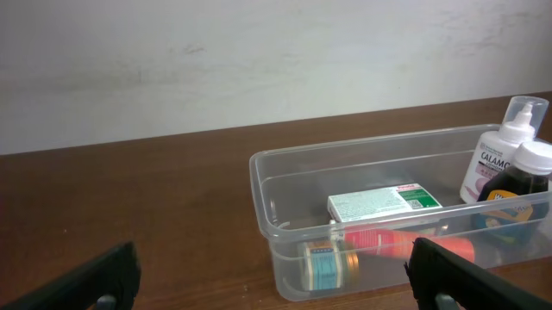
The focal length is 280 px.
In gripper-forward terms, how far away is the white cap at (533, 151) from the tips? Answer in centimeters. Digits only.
16.0
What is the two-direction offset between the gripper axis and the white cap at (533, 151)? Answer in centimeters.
right: 23.7 and down: 3.7
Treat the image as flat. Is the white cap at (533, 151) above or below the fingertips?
above
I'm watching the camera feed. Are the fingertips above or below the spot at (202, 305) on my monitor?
above
